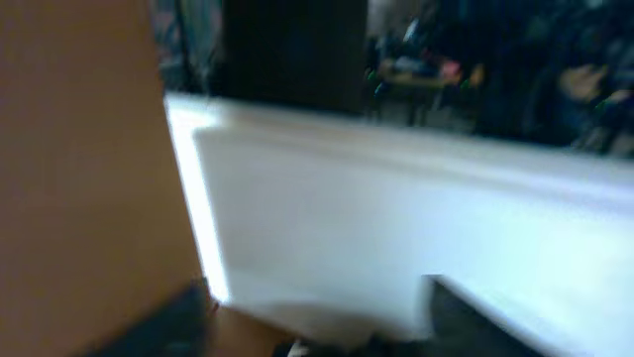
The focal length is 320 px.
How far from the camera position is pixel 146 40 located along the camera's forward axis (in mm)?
381

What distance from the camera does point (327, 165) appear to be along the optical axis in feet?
1.282

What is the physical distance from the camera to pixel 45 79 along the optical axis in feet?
1.023

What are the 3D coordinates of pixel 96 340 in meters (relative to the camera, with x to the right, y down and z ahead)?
(-0.291, 0.213, 0.420)

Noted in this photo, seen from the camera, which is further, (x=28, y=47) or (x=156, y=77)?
(x=156, y=77)

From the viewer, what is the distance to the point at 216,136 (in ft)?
1.453

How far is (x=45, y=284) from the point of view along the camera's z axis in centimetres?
35.4

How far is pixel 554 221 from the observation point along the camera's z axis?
1.031 ft

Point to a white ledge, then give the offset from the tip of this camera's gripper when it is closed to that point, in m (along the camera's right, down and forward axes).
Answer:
(397, 218), offset (0.097, 0.013, 0.289)

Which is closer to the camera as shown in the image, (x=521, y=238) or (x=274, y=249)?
(x=521, y=238)

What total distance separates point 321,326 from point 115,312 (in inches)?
12.08

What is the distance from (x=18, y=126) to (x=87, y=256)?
0.540ft

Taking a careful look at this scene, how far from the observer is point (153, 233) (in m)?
0.450

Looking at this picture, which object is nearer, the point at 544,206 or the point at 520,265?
the point at 544,206

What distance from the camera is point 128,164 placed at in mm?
399

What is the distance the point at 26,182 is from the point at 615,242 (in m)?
0.576

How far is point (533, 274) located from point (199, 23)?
219.2cm

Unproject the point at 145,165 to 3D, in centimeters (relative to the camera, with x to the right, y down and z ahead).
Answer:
(-22.5, -1.8, 41.8)
